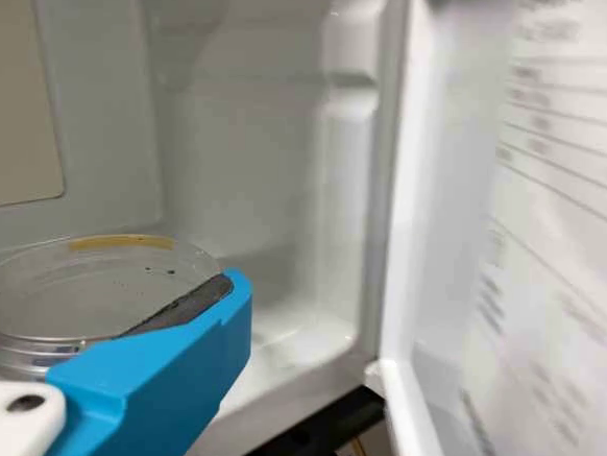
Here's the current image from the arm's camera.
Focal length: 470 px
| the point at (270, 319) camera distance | 314 mm. |
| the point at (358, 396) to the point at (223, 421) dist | 101 mm. |
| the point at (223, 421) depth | 228 mm. |
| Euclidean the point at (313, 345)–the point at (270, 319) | 42 mm. |
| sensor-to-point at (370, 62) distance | 246 mm. |
